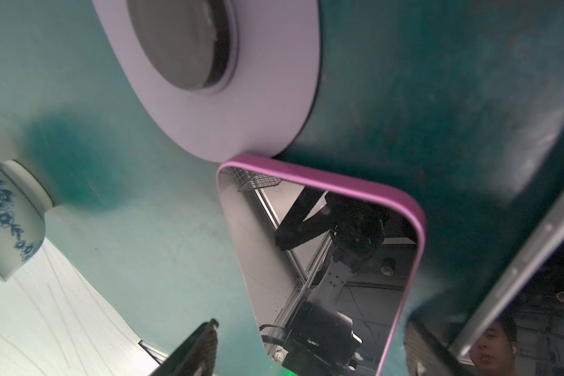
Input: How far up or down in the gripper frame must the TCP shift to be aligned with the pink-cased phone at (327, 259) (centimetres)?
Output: 2.9 centimetres up
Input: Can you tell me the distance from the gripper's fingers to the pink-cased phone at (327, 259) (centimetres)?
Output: 3.1 centimetres
